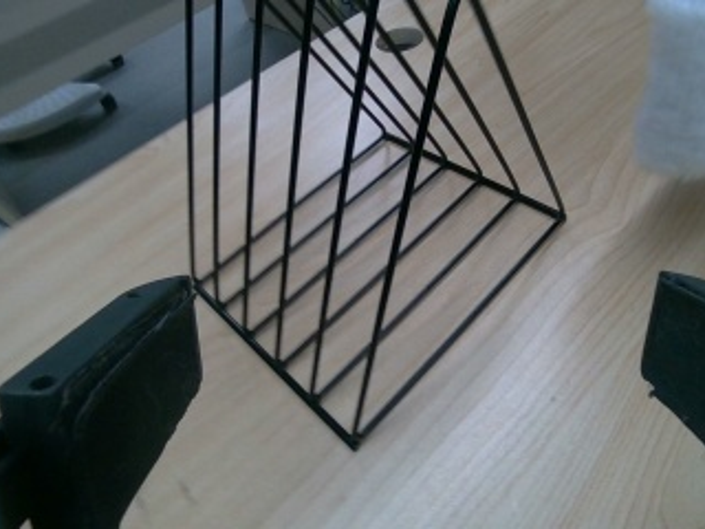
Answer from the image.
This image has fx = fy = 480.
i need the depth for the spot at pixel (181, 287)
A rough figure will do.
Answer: 8 centimetres
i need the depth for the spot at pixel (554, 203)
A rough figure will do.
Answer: 31 centimetres
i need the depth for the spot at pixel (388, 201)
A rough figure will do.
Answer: 34 centimetres
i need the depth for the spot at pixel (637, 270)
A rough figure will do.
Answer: 27 centimetres
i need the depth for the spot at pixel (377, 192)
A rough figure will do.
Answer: 35 centimetres
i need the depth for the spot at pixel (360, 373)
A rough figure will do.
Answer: 26 centimetres
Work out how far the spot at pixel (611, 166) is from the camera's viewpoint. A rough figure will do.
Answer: 32 centimetres
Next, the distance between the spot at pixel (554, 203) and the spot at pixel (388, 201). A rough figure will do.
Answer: 11 centimetres
